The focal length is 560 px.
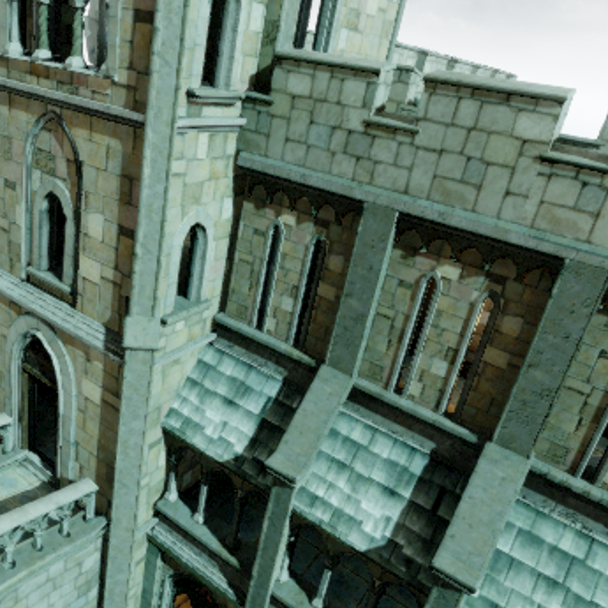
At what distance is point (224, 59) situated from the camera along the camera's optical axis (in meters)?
10.0

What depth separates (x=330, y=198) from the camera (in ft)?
34.9

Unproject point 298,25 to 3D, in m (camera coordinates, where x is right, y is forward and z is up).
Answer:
(-0.23, 16.41, 8.14)

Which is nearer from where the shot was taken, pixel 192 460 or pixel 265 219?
pixel 265 219

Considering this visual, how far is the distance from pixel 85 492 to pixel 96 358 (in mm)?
2887

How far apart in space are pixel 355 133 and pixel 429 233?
215 cm

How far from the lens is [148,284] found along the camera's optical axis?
10.1 meters

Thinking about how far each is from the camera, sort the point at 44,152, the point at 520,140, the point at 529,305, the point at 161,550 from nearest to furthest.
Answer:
1. the point at 520,140
2. the point at 529,305
3. the point at 44,152
4. the point at 161,550

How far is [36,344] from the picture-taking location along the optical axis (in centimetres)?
1224

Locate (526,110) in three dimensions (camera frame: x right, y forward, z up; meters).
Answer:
(3.14, 8.68, 2.82)

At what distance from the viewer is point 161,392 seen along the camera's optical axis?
39.3ft

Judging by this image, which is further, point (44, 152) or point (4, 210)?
point (4, 210)

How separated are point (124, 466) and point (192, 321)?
3344 millimetres

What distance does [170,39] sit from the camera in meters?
8.50

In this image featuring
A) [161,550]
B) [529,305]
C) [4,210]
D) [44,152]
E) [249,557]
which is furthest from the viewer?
[161,550]

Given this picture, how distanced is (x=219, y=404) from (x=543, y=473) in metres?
6.18

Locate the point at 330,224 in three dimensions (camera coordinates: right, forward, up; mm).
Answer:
(437, 10860, 1514)

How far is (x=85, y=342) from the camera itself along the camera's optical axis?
10942mm

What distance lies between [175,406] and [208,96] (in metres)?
6.73

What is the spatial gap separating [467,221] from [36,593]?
1099cm

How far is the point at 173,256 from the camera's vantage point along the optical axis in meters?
10.6

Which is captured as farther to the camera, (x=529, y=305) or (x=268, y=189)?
(x=268, y=189)

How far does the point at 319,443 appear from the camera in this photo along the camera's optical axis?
10854mm
